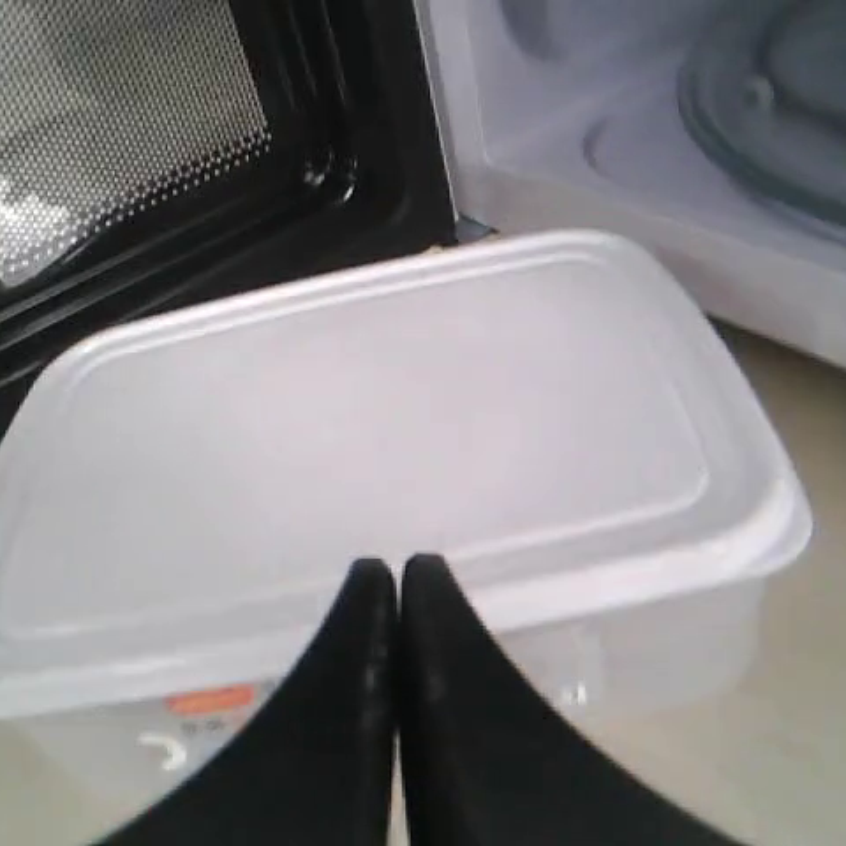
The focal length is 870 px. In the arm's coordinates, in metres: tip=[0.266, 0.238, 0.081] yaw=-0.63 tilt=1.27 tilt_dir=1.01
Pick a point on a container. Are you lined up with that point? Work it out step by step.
Container: at (526, 409)
Spot straight below the gripper: (439, 753)
Offset right in the image ≈ 0.024 m
Offset up in the image ≈ 0.078 m
Image right, in the arm's axes = (cos(yaw), sin(yaw)) = (cos(-0.63), sin(-0.63)) = (0.808, -0.589)
Image up, in the arm's axes = (-sin(yaw), cos(yaw)) = (0.589, 0.808)
Move = offset right * image right + offset up * image up = 0.024 * (0.808, -0.589) + 0.078 * (0.589, 0.808) = (0.065, 0.049) m
Target = tip + move = (0.266, 0.238) + (0.065, 0.049) = (0.331, 0.287) m
Distance to move = sqrt(0.065^2 + 0.049^2) = 0.081 m
Lined up (within 0.02 m)? 0.081 >= 0.02, so no
